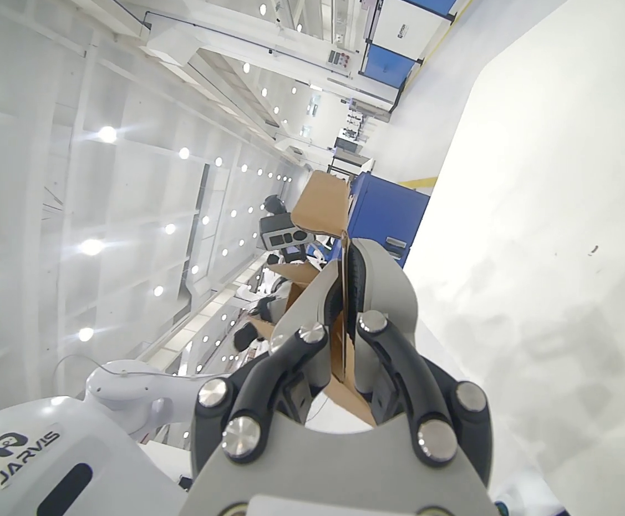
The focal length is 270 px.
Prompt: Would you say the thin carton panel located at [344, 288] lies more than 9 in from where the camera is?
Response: no

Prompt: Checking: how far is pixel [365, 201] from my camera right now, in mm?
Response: 1305 mm

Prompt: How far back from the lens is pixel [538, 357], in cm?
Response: 25.0 cm

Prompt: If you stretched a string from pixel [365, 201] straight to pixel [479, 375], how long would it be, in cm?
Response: 107.9 cm

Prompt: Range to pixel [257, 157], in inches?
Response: 268.8 in

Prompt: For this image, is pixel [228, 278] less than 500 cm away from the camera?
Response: no

